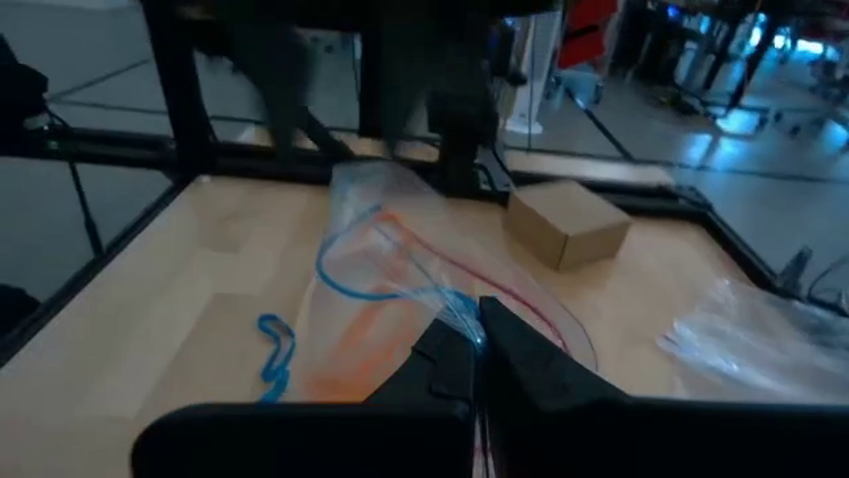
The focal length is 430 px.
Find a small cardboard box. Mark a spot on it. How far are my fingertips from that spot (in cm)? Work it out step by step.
Where the fingertips would meet: pixel (470, 314), depth ≈ 10.9 cm
Small cardboard box: pixel (564, 223), depth ≈ 48.4 cm
Forward = object depth − fingertip depth = 48.4 − 10.9 = 37.5 cm
Right of the fingertips ≈ 14.2 cm
Down from the fingertips ≈ -3.7 cm
Distance = √(forward² + right² + down²) = √(37.5² + 14.2² + (-3.7)²) = 40.3 cm
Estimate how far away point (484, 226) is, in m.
0.56
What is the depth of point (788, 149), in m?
3.25
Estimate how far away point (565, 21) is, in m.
3.40
